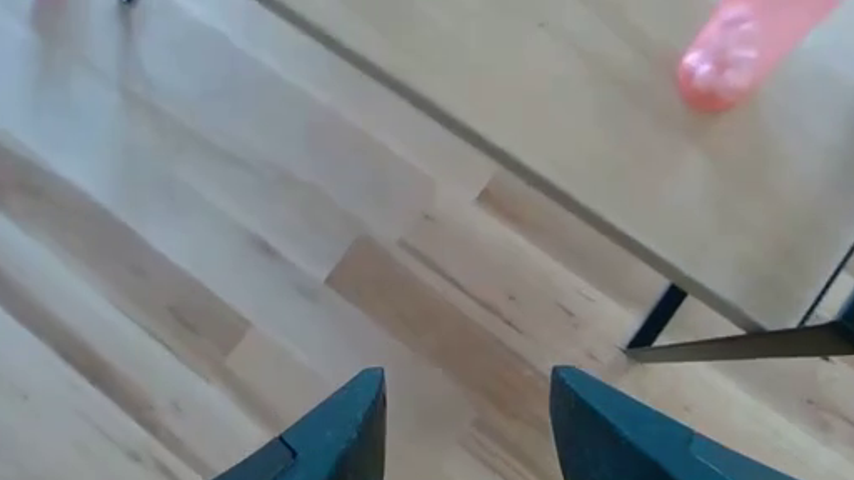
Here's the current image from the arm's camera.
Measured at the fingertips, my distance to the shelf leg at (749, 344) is 11 cm.
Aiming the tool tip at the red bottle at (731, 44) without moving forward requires 8 cm to the right and 7 cm up.
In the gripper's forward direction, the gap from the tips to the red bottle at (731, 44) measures 8 cm.
